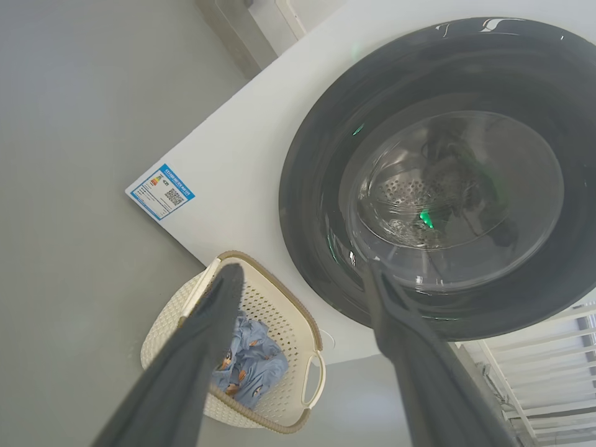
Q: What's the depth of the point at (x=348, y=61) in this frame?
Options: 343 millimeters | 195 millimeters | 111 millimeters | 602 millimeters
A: 343 millimeters
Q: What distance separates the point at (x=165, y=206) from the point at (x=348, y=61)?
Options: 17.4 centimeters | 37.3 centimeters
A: 37.3 centimeters
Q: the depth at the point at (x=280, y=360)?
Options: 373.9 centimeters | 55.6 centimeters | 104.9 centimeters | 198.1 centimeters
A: 55.6 centimeters
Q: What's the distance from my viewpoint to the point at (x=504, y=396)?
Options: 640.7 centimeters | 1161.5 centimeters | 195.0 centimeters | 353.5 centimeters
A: 195.0 centimeters
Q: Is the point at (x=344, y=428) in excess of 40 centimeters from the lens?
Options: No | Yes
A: Yes
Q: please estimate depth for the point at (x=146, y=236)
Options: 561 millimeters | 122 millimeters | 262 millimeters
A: 561 millimeters
